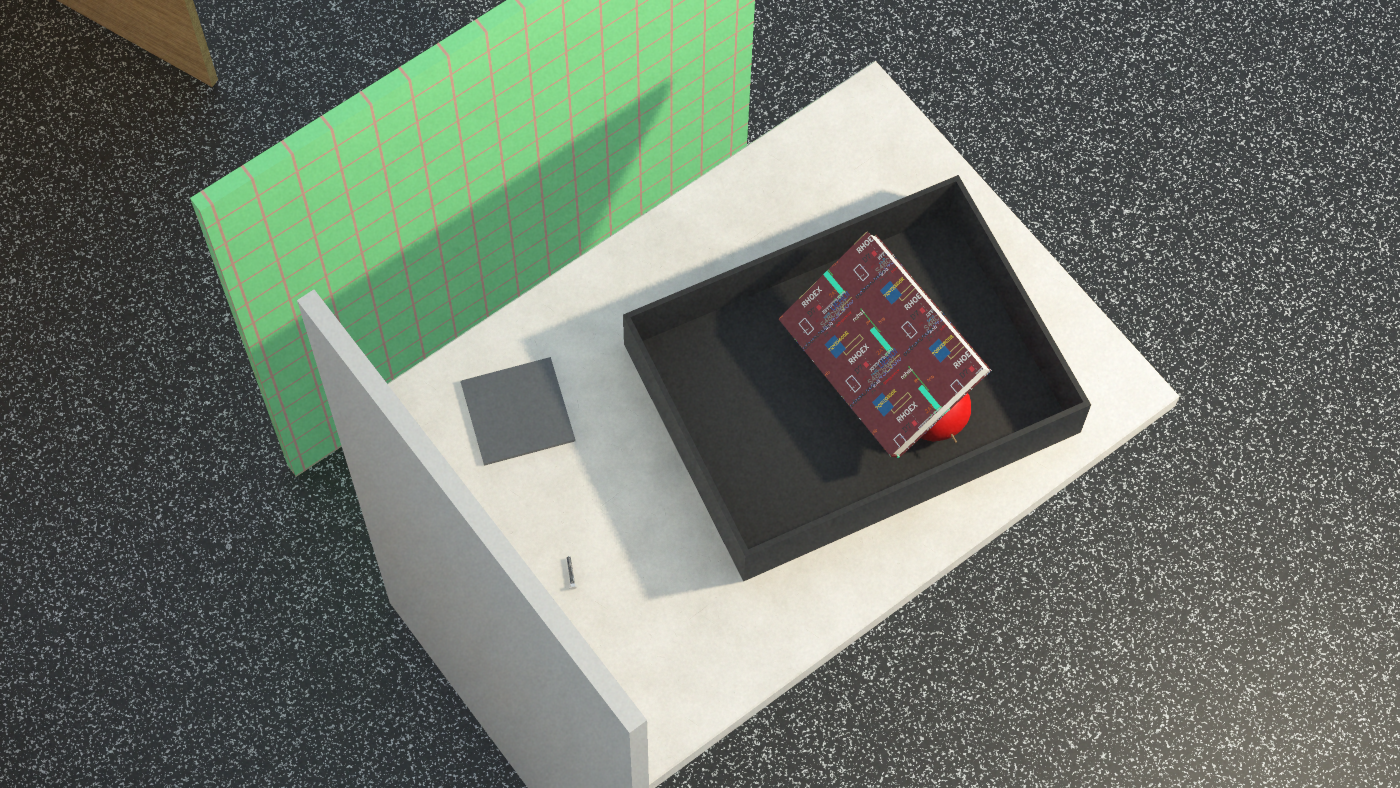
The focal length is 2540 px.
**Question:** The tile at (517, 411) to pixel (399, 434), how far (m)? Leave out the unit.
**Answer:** 0.31

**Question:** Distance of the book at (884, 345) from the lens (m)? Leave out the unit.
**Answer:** 2.65

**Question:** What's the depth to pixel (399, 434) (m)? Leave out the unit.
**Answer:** 2.42

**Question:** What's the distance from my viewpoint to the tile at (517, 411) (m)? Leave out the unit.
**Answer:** 2.72

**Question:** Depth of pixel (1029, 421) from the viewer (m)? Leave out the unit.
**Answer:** 2.72

